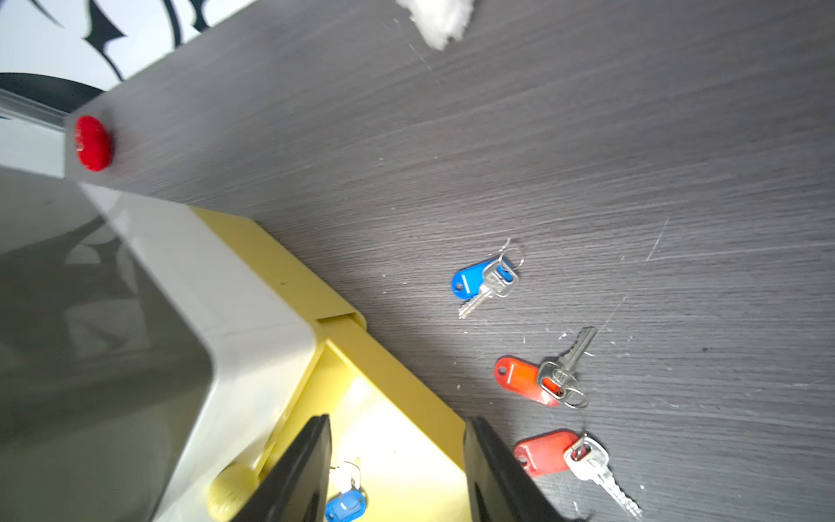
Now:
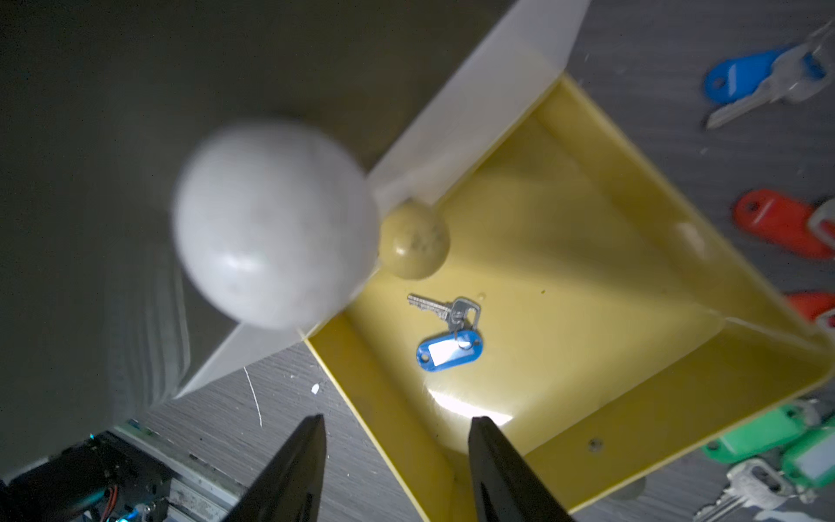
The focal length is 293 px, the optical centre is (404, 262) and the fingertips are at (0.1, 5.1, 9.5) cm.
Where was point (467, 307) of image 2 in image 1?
[351, 470]
